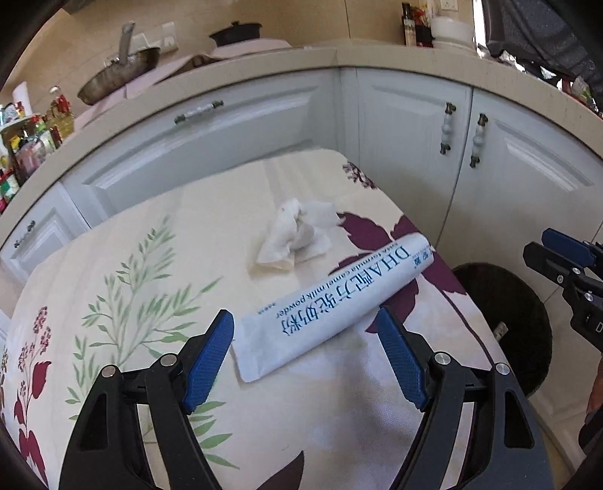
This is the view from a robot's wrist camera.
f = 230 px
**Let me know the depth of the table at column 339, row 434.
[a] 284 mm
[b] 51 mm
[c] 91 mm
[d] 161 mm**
c

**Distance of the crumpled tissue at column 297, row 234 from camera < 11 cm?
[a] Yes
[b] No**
b

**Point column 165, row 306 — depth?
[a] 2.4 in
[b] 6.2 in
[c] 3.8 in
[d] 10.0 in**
b

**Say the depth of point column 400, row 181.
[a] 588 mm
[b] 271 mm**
a

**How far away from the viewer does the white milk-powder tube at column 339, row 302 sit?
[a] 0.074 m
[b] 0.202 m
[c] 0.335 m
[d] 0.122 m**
d

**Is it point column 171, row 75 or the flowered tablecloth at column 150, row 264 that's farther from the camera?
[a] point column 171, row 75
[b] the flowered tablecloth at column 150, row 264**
a

